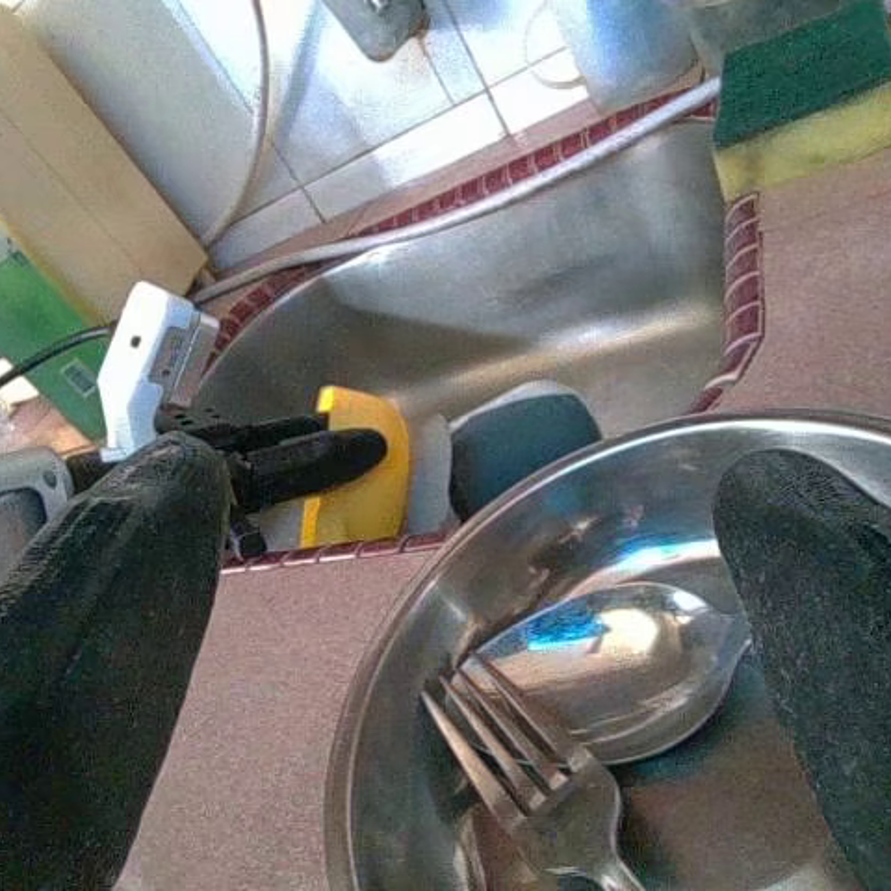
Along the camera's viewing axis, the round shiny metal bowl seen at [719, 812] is 6 inches out.
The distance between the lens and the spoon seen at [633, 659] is 6 inches.
